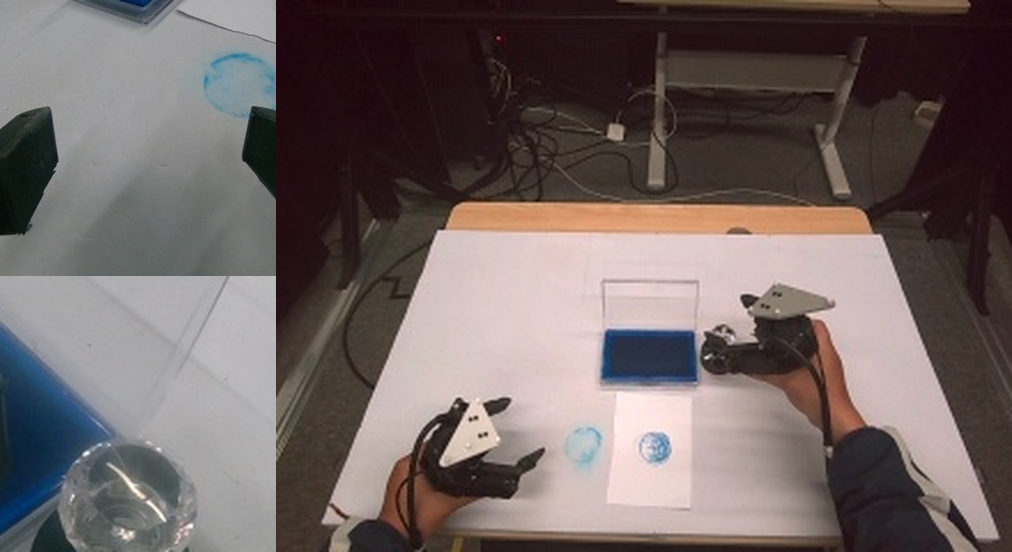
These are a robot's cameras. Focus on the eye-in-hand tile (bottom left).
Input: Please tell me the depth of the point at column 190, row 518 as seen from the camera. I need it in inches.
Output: 4.5
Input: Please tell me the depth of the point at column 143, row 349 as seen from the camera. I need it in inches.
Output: 7.7
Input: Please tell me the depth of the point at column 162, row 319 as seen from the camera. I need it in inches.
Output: 7.1
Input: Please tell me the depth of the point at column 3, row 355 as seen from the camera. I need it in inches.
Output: 8.2
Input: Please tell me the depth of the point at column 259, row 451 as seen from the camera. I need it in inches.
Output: 8.5
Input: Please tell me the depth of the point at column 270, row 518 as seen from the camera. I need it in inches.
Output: 7.6
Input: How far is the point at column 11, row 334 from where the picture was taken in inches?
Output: 8.5
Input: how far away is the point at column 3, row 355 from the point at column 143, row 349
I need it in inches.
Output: 2.5
